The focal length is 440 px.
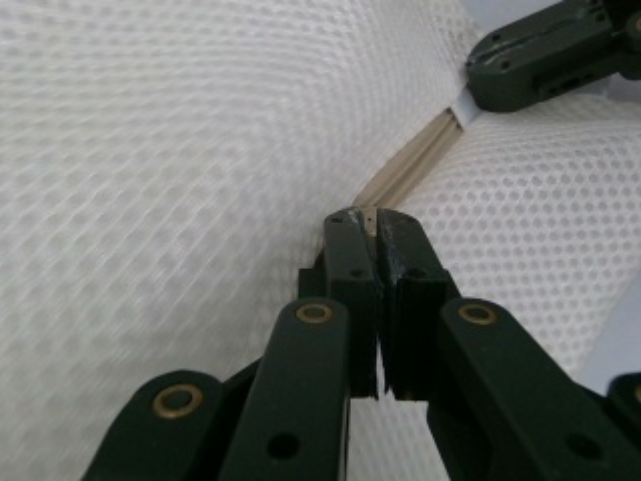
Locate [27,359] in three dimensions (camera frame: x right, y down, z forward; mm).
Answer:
(-61, 25, 90)

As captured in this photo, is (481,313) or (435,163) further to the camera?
(435,163)

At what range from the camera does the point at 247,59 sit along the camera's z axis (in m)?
0.12

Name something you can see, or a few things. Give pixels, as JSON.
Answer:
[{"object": "mesh bag", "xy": [99, 201]}]

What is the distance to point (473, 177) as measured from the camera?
0.12 meters

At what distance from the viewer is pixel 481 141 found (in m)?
0.14

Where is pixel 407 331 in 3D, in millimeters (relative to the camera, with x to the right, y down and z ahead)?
(15, 16, 76)

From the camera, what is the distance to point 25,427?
0.295 ft

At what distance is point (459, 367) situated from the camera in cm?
6.1

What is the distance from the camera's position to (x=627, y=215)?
0.13 metres

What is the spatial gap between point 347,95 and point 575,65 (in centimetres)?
7.3

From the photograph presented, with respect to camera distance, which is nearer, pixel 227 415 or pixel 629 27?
pixel 227 415

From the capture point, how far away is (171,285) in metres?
0.09

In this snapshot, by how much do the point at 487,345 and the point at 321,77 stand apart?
96 mm

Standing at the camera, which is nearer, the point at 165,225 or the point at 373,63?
the point at 165,225

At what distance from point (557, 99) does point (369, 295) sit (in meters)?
0.12

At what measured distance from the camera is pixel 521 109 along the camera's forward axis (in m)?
0.15

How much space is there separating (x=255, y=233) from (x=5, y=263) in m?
0.05
